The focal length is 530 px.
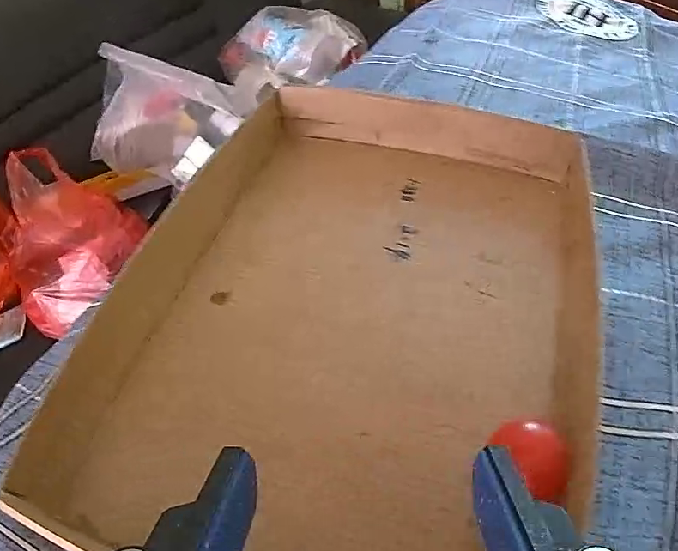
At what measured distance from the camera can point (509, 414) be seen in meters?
0.212

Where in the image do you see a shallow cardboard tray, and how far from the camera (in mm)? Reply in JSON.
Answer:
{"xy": [578, 275], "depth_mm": 244}

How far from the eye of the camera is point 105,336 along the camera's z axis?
223 millimetres

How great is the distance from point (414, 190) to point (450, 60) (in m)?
0.204

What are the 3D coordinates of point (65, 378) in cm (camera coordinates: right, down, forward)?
(-11.5, 4.1, 19.9)

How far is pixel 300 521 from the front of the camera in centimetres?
18.6

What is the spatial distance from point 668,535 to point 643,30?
0.567m

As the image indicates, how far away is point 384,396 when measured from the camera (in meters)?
0.222

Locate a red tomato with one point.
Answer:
(531, 457)

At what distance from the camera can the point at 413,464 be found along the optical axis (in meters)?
0.200

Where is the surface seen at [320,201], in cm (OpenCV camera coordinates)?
(-1.1, -4.4, 31.3)

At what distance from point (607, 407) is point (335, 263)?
15.4 cm

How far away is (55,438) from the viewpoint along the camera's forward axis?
0.190 m

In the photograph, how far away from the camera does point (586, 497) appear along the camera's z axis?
0.153 meters

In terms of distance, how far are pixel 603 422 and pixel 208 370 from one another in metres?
0.182

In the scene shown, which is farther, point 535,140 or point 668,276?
point 535,140

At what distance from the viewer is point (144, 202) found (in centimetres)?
85.6

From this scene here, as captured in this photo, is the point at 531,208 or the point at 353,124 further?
the point at 353,124

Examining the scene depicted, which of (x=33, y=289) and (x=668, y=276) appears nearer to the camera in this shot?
(x=668, y=276)
